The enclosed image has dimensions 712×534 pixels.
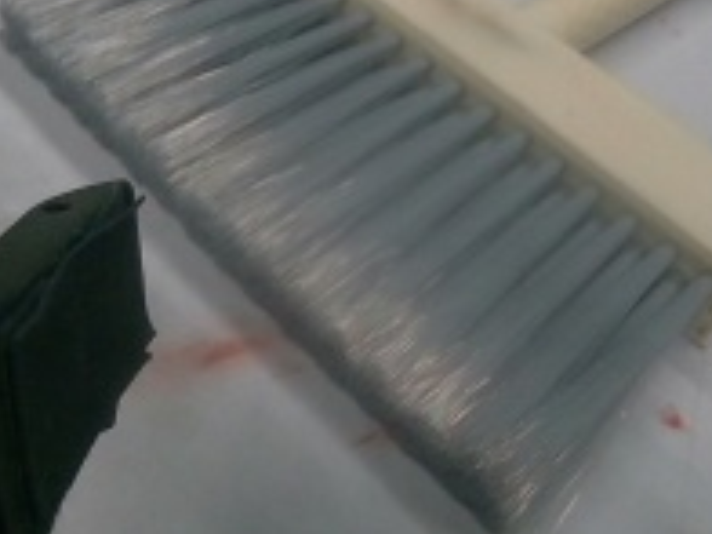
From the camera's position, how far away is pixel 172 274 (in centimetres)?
14.9

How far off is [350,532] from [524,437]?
0.03m

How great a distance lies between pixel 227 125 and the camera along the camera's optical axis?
15.5 cm

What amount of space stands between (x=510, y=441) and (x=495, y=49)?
9.2 cm

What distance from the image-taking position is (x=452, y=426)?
13.1 centimetres

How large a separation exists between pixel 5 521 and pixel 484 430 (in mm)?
79

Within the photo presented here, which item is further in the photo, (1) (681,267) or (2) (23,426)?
(1) (681,267)

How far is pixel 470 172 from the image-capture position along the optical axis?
0.16 metres

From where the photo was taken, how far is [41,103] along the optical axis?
6.60 inches

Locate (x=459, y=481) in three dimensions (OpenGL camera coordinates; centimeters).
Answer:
(1.7, -3.5, -13.1)

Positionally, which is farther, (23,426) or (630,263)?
(630,263)

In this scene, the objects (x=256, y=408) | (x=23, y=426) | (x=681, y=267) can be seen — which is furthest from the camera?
(x=681, y=267)

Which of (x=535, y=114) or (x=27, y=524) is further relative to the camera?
(x=535, y=114)

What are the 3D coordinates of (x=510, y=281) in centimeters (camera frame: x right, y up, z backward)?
(2.9, -0.2, -14.8)

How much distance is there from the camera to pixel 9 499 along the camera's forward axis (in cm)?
7.1

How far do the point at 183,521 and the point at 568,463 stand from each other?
0.06 meters

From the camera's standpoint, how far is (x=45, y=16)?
6.46 inches

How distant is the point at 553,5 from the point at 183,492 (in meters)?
0.16

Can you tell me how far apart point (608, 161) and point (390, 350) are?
2.56 inches

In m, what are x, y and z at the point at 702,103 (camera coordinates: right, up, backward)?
(0.103, 0.049, -0.228)

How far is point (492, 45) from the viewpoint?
0.584 ft

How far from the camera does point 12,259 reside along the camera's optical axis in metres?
0.08

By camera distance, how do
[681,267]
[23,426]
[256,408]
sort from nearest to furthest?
1. [23,426]
2. [256,408]
3. [681,267]
